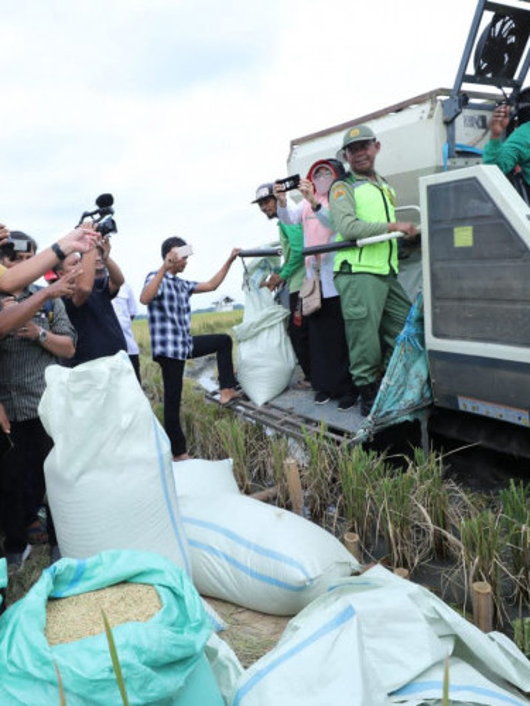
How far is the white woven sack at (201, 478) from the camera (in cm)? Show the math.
Endpoints: (173, 478), (234, 474)
Real size ≈ 33.6 cm
Size in the image = √((234 − 173)² + (478 − 474)²) = 61 px
Focal length ≈ 560 px
Distance from the camera = focal length × real size / size in the image = 560 × 33.6 / 61 = 308.5 cm
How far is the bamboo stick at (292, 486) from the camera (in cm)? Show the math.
Endpoints: (290, 457), (299, 515)
Real size ≈ 32.2 cm
Size in the image = √((299 − 290)² + (515 − 457)²) = 59 px
Distance from the camera = focal length × real size / size in the image = 560 × 32.2 / 59 = 305.6 cm
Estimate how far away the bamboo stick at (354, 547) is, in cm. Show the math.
Endpoints: (354, 532), (357, 561)
Real size ≈ 12.9 cm
Size in the image = √((357 − 354)² + (561 − 532)²) = 29 px
Distance from the camera = focal length × real size / size in the image = 560 × 12.9 / 29 = 249.1 cm
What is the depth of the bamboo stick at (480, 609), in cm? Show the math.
Endpoints: (481, 581), (485, 632)
Real size ≈ 17.8 cm
Size in the image = √((485 − 481)² + (632 − 581)²) = 51 px
Distance from the camera = focal length × real size / size in the image = 560 × 17.8 / 51 = 195.5 cm
